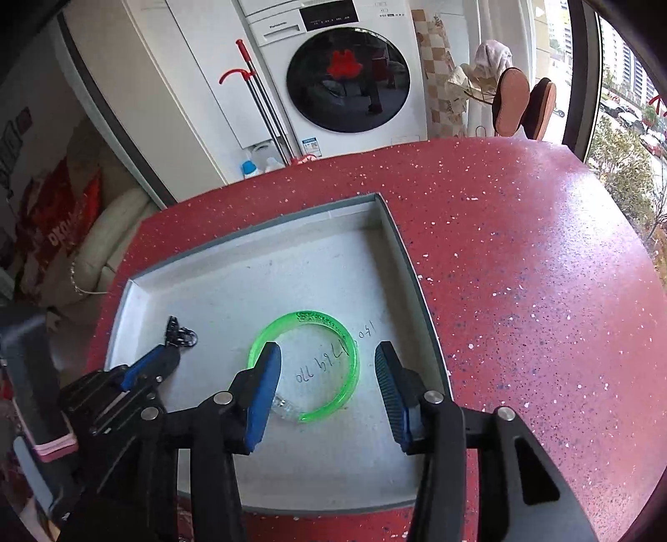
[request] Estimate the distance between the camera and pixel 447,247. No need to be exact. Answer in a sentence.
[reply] From the look of it, pixel 447,247 is 19 cm from the camera.
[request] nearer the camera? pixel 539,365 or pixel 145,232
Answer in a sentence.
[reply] The nearer to the camera, of pixel 539,365 and pixel 145,232, is pixel 539,365.
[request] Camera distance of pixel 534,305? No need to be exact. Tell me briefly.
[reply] The camera's distance to pixel 534,305 comes out to 15 cm.
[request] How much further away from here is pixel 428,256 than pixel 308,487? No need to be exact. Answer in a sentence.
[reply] The offset in depth of pixel 428,256 relative to pixel 308,487 is 7 cm.
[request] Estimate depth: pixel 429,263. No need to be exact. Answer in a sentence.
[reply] The estimated depth of pixel 429,263 from the camera is 19 cm.
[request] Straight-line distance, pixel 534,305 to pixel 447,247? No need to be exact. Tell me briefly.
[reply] Pixel 534,305 and pixel 447,247 sit about 9 cm from each other.
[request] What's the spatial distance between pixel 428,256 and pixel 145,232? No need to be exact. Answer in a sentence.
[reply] The vector from pixel 428,256 to pixel 145,232 has a length of 45 cm.
